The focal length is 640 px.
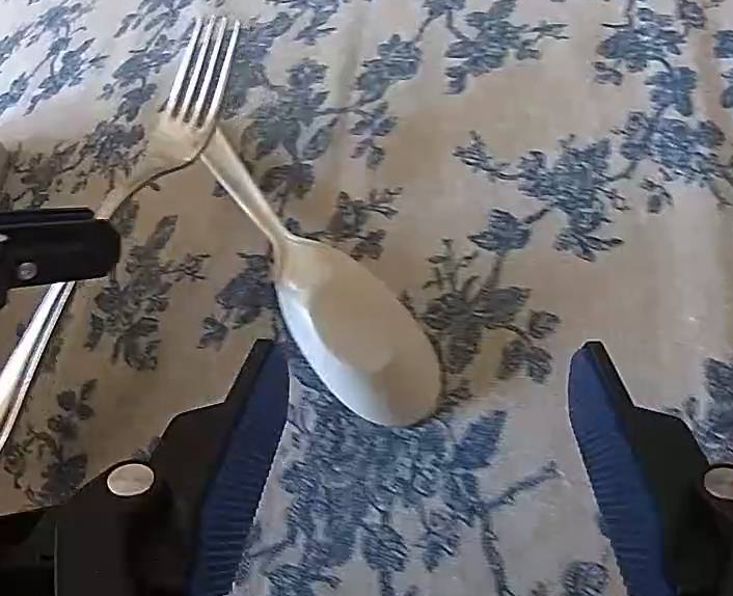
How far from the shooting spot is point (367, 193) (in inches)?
8.42

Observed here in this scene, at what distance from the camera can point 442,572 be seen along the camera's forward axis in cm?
15.3

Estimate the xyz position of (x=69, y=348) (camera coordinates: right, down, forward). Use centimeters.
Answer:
(-11.0, 2.2, 21.9)

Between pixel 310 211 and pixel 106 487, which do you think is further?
pixel 310 211

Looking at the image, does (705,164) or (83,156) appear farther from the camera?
(83,156)

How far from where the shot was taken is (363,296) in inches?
7.11

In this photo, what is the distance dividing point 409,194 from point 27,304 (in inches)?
6.29

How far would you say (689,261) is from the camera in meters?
0.17

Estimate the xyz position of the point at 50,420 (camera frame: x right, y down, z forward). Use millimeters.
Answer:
(-113, 47, 207)

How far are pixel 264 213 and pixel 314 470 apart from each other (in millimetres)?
85

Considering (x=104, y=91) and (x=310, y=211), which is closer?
(x=310, y=211)

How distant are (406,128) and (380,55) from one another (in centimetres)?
4.3

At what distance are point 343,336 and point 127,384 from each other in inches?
3.27

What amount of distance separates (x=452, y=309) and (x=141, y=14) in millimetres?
254

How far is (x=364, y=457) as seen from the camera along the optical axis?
0.17m

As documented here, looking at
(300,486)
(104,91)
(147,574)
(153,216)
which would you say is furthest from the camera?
(104,91)

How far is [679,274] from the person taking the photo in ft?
0.56

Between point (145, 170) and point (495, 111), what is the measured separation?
5.55 inches

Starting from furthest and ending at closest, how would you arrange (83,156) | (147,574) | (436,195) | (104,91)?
1. (104,91)
2. (83,156)
3. (436,195)
4. (147,574)

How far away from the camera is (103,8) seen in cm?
33.2

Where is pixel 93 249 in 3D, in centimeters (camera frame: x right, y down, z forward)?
(-8.6, -1.3, 18.8)

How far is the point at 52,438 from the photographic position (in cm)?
20.3

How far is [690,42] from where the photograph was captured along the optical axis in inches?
8.05
